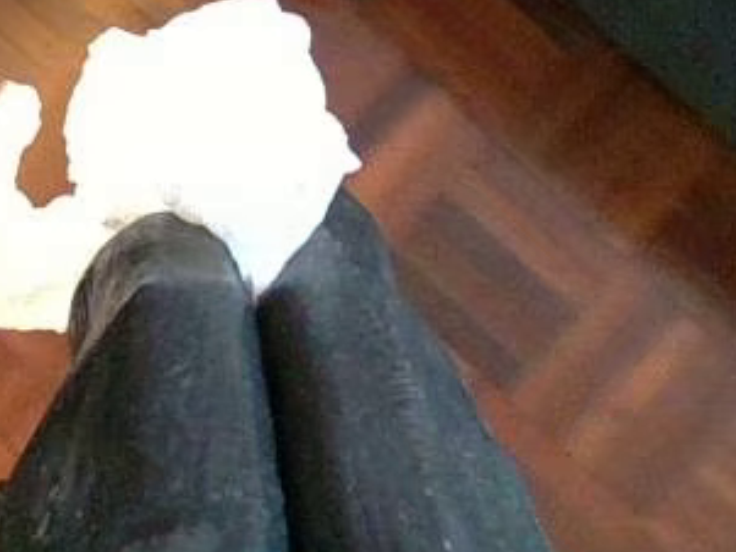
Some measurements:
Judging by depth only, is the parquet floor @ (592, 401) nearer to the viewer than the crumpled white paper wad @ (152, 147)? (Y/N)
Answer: N.
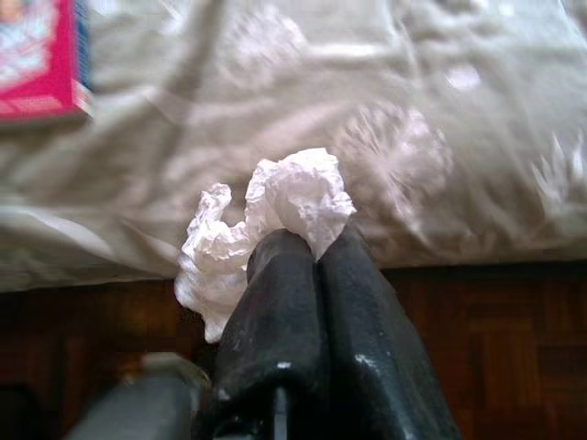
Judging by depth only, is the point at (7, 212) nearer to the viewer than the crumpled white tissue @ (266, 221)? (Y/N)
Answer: N.
